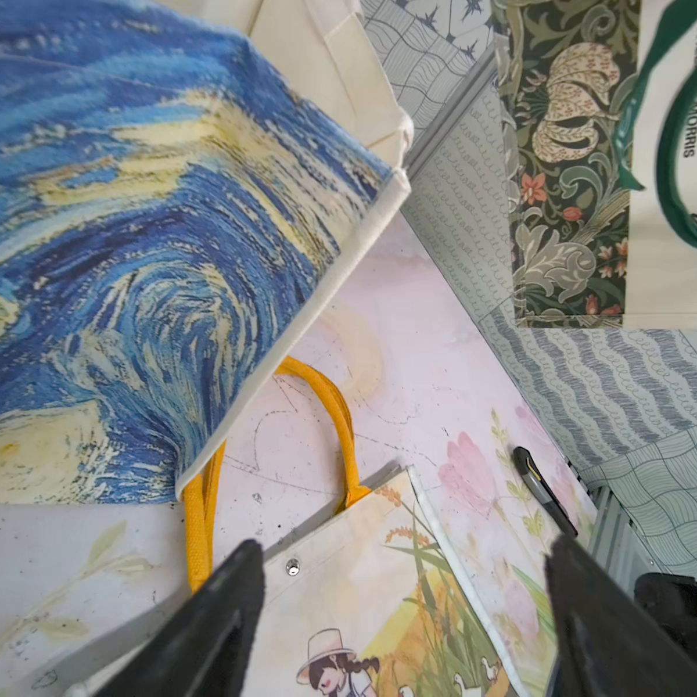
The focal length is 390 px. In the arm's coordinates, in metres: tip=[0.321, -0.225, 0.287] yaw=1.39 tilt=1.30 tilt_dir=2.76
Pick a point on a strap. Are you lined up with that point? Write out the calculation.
Strap: pixel (200, 495)
Spot straight below the gripper: (160, 675)
Offset right in the image ≈ -0.018 m (measured in the arm's xy plane; from this camera angle, the point appears right of the landing spot)
Offset up in the image ≈ 0.097 m
Image right, in the arm's axes = (cos(yaw), sin(yaw)) = (cos(1.39), sin(1.39)) = (0.180, 0.984)
Image up, in the arm's axes = (-sin(yaw), cos(yaw)) = (-0.984, 0.180)
Move = offset right × image right + offset up × image up = -0.018 × (0.180, 0.984) + 0.097 × (-0.984, 0.180) = (-0.099, 0.000) m
Target = tip + move = (0.321, -0.225) + (-0.099, 0.000) = (0.222, -0.225) m
Length of the move = √((-0.099)² + 0.000²) = 0.099 m
Lined up (within 0.02 m)? 0.099 ≥ 0.02, so no
